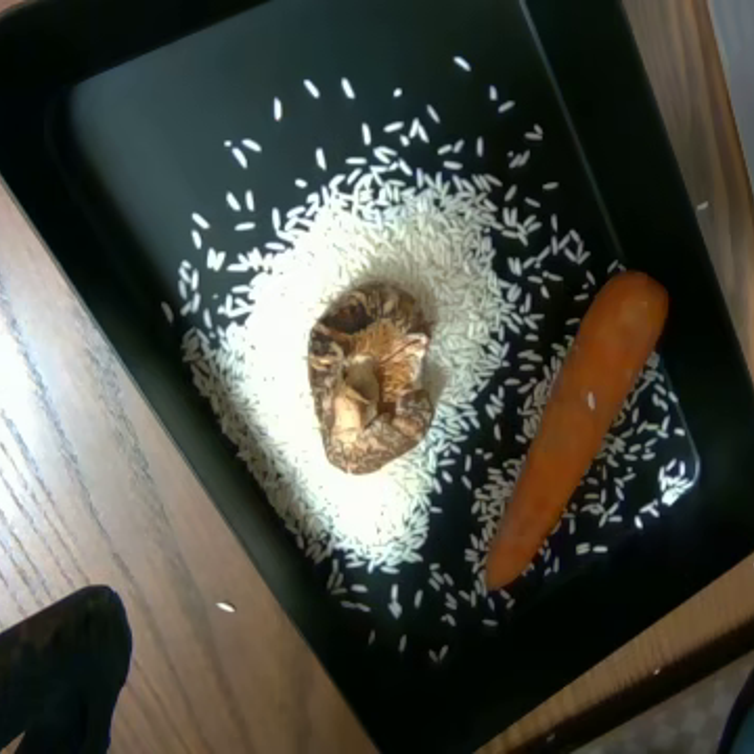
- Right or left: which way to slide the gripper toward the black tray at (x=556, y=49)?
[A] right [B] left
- A
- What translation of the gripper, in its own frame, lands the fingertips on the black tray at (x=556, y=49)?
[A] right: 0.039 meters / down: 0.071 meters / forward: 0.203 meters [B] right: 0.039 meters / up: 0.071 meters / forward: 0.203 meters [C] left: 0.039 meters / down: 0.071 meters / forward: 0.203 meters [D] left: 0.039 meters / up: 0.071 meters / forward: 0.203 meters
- B
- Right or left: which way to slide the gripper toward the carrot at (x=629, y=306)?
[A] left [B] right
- B
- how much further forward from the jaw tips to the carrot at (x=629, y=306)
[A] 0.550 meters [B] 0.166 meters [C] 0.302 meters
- B
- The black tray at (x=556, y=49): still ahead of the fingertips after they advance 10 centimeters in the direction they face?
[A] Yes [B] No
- A
